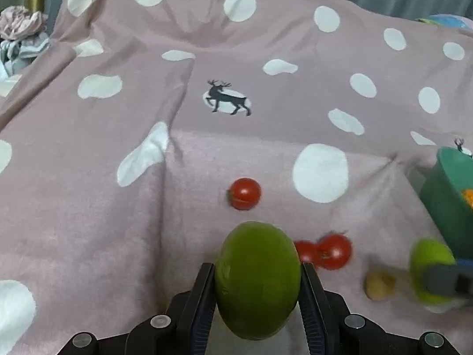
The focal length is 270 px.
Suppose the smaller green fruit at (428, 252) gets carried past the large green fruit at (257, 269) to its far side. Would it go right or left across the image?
Left
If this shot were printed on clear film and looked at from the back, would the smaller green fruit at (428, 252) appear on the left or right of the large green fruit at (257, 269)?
Left
